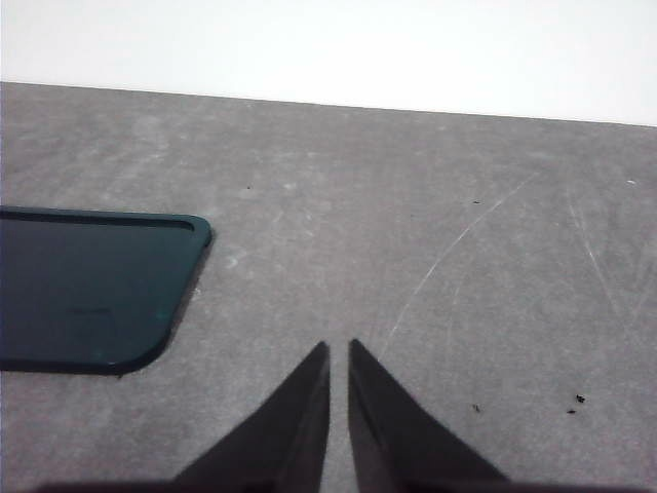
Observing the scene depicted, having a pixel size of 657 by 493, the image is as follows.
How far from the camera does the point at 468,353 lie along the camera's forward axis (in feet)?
0.946

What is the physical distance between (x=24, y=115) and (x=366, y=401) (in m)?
0.652

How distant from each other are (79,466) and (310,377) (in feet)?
0.573

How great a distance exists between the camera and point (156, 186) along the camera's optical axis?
0.445 meters

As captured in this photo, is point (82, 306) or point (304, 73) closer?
point (82, 306)

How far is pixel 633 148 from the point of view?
0.624 metres

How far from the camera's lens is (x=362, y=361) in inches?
4.25

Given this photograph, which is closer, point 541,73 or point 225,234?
point 225,234

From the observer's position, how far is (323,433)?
10.7cm

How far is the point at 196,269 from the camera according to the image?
1.117ft

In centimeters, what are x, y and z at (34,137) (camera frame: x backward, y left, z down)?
(-52.1, 33.9, -12.2)

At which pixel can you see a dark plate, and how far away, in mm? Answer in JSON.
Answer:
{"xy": [87, 299], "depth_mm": 300}

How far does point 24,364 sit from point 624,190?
0.563 metres

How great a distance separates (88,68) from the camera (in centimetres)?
66.0

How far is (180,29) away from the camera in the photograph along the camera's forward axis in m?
0.631

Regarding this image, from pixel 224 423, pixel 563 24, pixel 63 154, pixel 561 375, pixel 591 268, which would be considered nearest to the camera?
pixel 224 423

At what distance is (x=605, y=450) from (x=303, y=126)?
0.492 metres

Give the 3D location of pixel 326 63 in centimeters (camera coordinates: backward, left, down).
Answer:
(-65.1, 1.4, -25.6)
